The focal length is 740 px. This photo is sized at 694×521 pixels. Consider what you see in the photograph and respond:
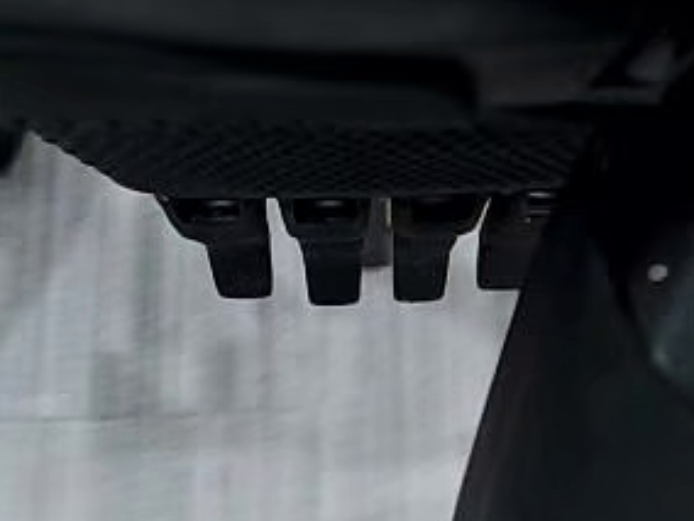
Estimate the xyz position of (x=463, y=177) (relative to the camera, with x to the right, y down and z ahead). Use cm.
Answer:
(1.3, -0.9, 8.5)

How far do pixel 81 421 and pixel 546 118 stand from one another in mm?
651

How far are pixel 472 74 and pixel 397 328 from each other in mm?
601

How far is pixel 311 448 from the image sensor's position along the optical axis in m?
0.617

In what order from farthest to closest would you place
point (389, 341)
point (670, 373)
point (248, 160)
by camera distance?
point (389, 341) → point (248, 160) → point (670, 373)

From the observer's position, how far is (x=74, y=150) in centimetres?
7.9

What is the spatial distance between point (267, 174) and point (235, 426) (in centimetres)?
57.2

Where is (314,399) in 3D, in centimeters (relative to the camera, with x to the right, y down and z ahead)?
(-2.8, 12.1, 63.4)

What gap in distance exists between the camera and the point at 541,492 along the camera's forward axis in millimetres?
58

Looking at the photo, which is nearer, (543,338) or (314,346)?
(543,338)

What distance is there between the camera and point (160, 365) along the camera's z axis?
0.659 m

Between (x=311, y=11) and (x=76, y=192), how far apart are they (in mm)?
730

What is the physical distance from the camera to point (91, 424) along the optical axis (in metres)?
0.643

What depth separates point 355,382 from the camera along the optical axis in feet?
2.090

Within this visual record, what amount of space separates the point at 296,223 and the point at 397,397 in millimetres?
519

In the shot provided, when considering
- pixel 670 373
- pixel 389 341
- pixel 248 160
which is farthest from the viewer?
pixel 389 341

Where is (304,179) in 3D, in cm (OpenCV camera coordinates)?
(-0.5, -0.9, 8.9)

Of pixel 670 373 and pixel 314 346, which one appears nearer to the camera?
pixel 670 373

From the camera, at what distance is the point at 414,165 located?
0.270 ft

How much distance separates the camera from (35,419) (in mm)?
650

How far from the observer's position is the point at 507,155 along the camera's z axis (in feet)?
0.248

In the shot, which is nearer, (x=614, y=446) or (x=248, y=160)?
(x=614, y=446)
